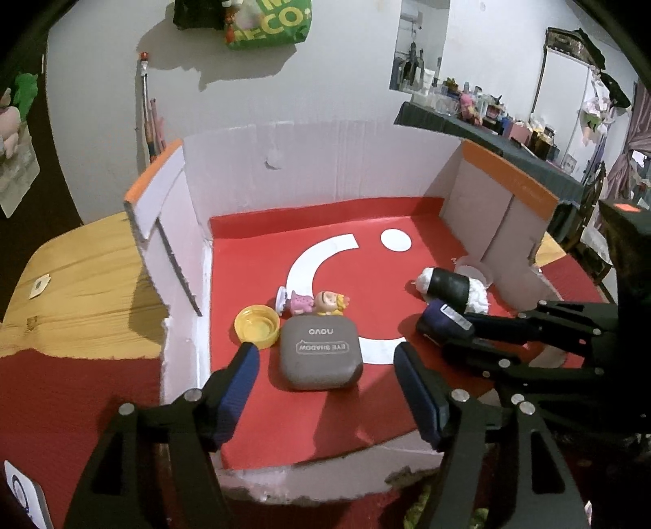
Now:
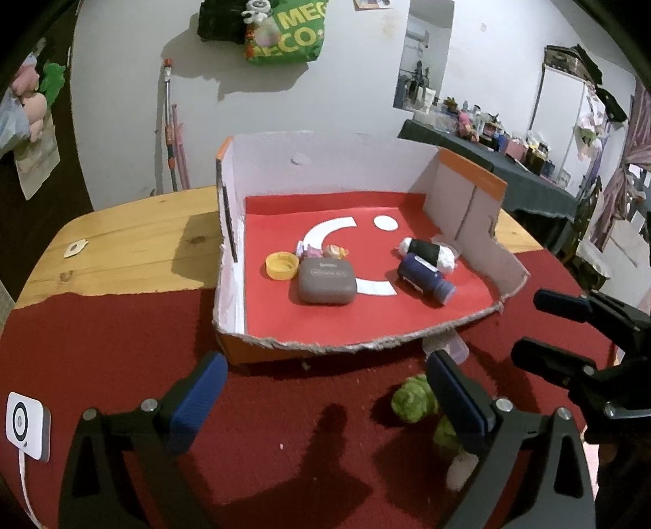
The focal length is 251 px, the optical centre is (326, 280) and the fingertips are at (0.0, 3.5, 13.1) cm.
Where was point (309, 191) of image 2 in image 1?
[293, 203]
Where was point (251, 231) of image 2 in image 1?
[220, 264]
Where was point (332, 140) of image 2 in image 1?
[321, 133]
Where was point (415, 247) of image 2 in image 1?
[438, 283]
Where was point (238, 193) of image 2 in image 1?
[199, 214]
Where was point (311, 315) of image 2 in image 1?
[300, 409]
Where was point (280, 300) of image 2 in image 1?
[257, 383]
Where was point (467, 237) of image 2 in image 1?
[498, 259]
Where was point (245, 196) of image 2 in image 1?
[209, 217]
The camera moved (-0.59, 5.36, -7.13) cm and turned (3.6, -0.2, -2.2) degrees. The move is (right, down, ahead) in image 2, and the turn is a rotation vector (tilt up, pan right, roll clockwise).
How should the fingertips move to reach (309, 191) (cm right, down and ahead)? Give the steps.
Same point in image 1: (293, 203)
Lens distortion: too large to triangulate
Depth ≈ 30.4 cm
Right of the camera ≈ -2.1 cm
Down from the camera ≈ -11.4 cm
From the fingertips = (right, down, depth) − fingertips = (-2.1, -11.4, 30.4) − (0.0, 3.5, 13.1) = (-2.1, -14.9, 17.3) cm
Between the fingers? no
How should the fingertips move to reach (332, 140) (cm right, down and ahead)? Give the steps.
Same point in image 1: (321, 133)
Lens distortion: too large to triangulate
Depth ≈ 26.8 cm
Right of the camera ≈ 0.8 cm
Down from the camera ≈ -16.8 cm
From the fingertips = (right, down, depth) − fingertips = (0.8, -16.8, 26.8) − (0.0, 3.5, 13.1) = (0.8, -20.3, 13.7) cm
Between the fingers? no
